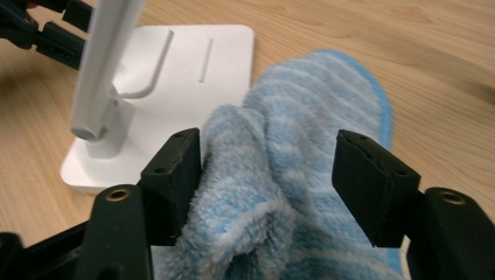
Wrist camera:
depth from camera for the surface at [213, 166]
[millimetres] 96mm
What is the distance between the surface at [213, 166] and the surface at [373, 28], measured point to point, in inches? 8.9in
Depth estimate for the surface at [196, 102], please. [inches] 7.7in
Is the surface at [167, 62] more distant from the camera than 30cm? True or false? false
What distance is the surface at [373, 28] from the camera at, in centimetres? 24.0cm
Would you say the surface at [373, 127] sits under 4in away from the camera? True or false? false
